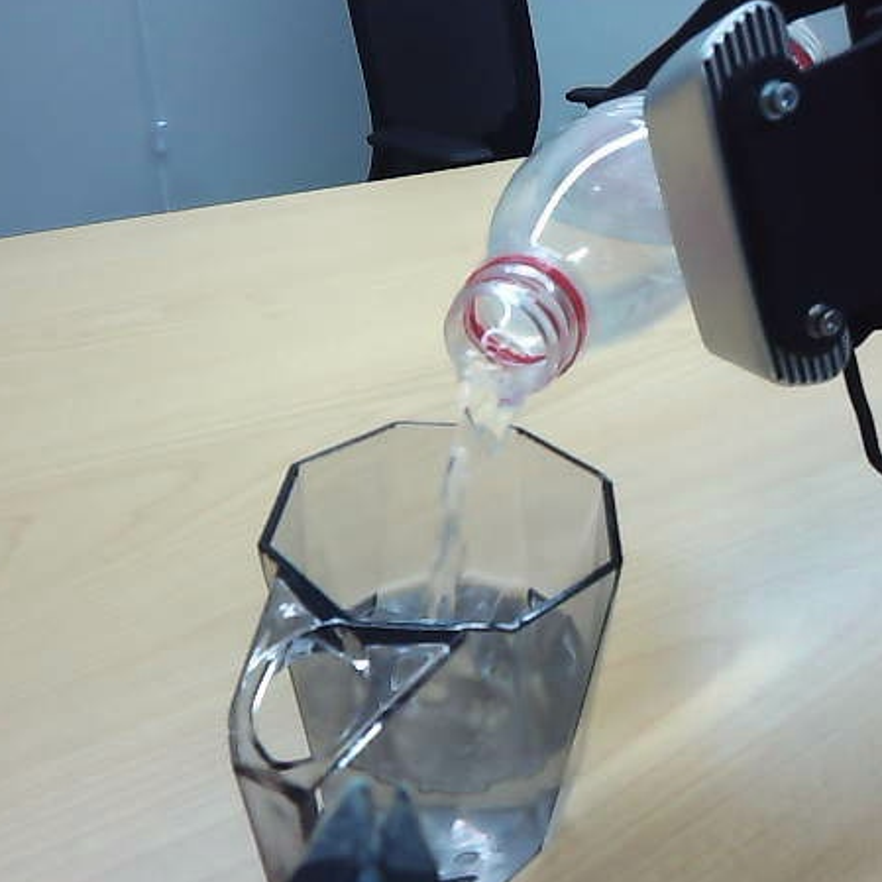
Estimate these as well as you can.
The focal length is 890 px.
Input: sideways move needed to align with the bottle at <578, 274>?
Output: Right 3.5 cm
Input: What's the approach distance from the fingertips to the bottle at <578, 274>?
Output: ~14.6 cm
